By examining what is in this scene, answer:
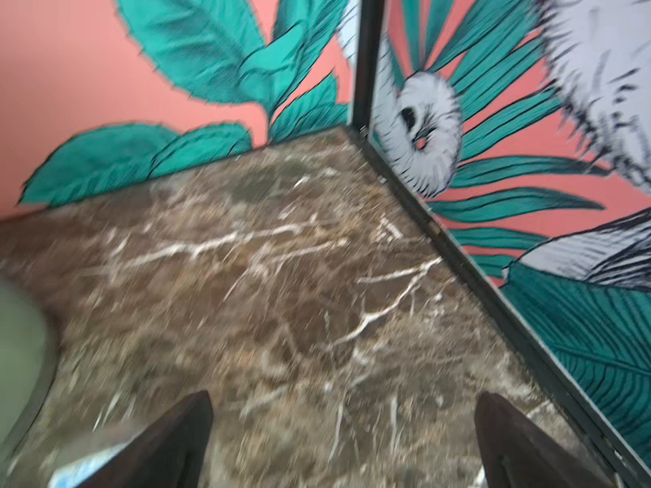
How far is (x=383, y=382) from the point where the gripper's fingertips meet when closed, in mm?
203

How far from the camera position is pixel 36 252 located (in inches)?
14.34

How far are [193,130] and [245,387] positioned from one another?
1.218 feet

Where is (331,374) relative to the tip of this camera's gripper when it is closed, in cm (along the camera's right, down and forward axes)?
(0.3, 7.2, 18.4)

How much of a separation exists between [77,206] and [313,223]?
1.086 feet

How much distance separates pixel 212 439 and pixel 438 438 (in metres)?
0.207

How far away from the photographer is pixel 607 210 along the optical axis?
22.6 centimetres

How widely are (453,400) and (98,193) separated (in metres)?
0.544

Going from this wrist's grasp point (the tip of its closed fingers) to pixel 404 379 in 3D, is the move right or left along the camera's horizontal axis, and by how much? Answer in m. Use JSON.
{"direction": "right", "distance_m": 0.076}

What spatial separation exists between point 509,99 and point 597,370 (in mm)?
289

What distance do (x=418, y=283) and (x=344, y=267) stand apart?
9.4 cm

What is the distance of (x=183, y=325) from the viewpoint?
1.011 feet

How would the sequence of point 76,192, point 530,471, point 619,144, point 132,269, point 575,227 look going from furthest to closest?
point 76,192 > point 132,269 > point 575,227 > point 619,144 > point 530,471

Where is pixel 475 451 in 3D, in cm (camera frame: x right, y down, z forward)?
(13.7, 17.8, 23.7)

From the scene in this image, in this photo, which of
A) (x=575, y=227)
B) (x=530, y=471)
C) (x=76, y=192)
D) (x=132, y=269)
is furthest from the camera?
(x=76, y=192)

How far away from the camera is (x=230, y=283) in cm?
33.5

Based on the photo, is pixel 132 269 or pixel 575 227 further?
pixel 132 269

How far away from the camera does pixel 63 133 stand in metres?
0.386

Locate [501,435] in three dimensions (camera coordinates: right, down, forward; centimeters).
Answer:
(4.8, 4.9, 7.1)

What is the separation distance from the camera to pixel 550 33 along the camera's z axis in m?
0.228

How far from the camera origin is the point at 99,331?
1.007 feet

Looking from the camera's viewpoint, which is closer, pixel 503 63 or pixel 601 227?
pixel 601 227

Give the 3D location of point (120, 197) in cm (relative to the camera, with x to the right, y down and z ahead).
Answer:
(-29.4, -6.1, 41.4)

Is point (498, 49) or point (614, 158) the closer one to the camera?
point (614, 158)

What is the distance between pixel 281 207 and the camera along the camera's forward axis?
40.0 cm

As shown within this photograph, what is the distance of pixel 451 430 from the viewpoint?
24.6 cm

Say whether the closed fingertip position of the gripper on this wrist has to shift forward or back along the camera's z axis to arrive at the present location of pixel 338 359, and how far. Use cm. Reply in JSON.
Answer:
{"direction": "forward", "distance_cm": 19.2}
